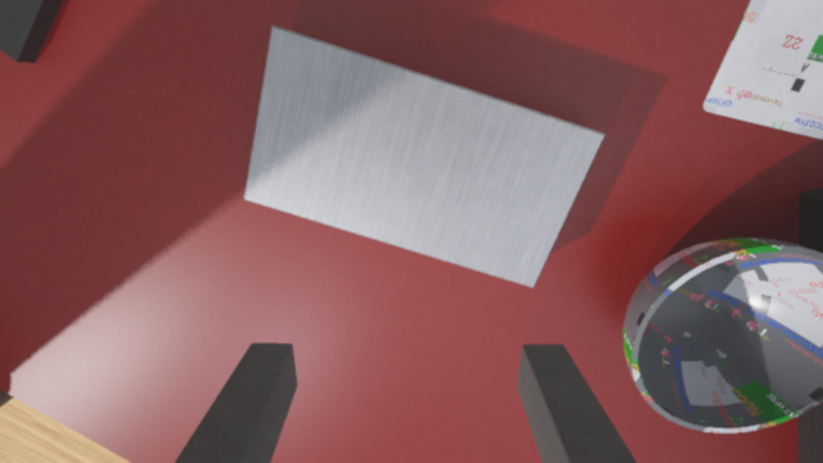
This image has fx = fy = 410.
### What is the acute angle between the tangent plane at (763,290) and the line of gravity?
39°

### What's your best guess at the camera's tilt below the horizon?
69°

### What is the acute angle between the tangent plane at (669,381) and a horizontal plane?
63°

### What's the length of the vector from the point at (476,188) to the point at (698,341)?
5.4in

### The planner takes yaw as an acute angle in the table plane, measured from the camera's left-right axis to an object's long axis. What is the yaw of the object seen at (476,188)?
17°

